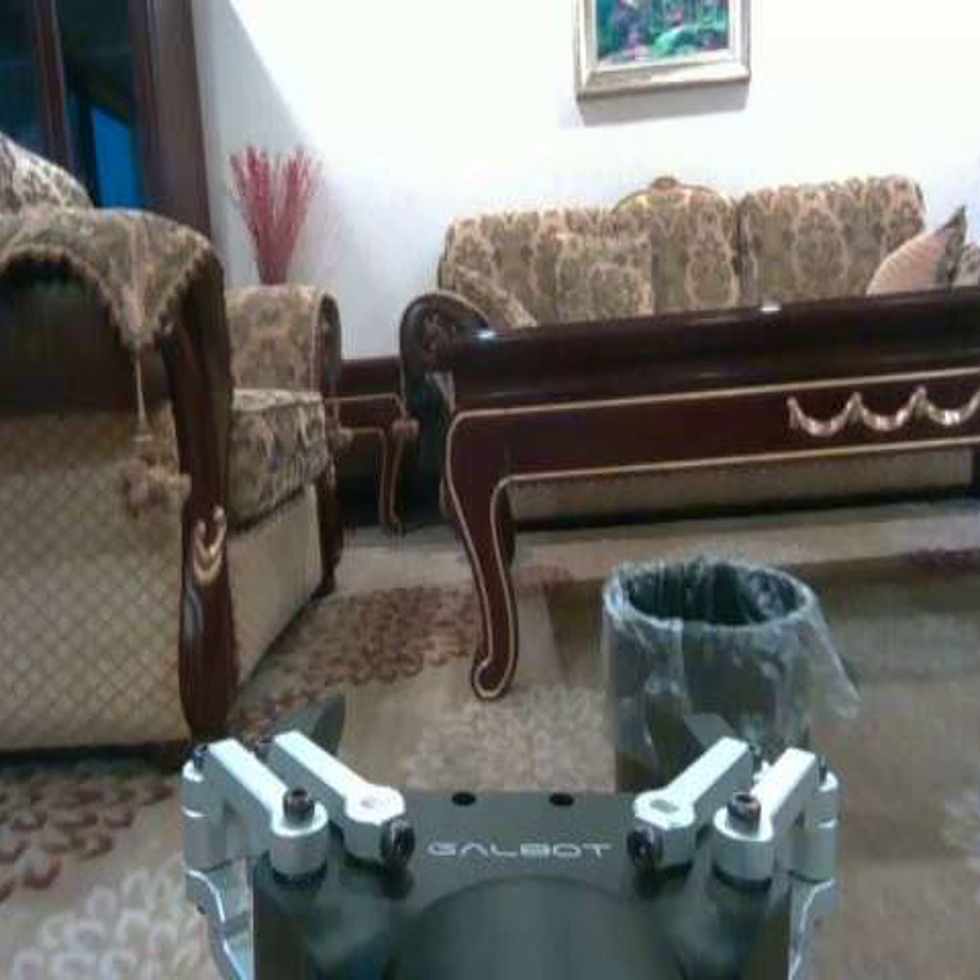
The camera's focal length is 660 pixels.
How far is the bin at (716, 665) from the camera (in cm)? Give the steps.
Physical size ≈ 23.5 cm
Opposite edges: (608, 680), (837, 650)
Size in pixels = √((837 - 608)² + (680 - 650)²) = 231 px
Depth = focal length · physical size / size in pixels = 660 · 23.5 / 231 = 67.1 cm
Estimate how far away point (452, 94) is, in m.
3.05
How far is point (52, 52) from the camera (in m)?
2.75
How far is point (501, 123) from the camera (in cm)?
304.9
